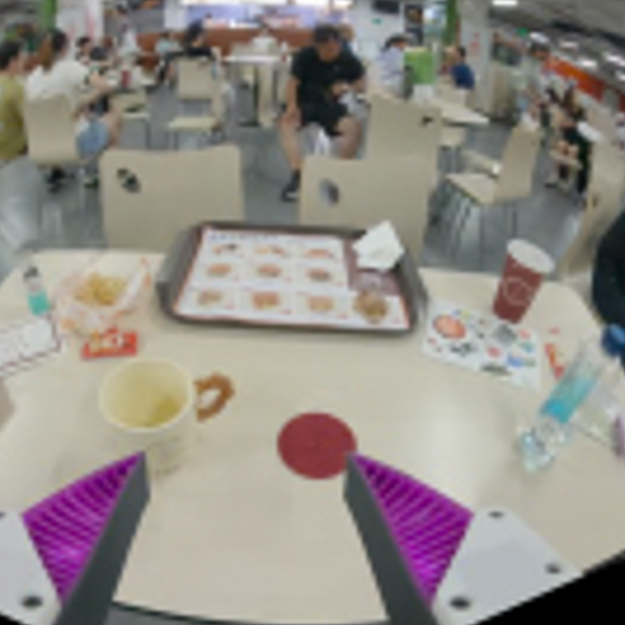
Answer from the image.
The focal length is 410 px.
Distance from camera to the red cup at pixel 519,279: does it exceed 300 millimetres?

Yes

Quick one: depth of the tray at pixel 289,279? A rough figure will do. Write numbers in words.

Six hundred eighty-four millimetres

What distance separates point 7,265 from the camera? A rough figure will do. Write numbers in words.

One thousand eight hundred sixteen millimetres

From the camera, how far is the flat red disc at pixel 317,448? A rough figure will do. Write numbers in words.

Four hundred fifty-one millimetres

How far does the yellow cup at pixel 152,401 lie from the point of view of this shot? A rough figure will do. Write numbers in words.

Four hundred fourteen millimetres

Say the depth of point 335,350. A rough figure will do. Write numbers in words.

Five hundred eighty millimetres

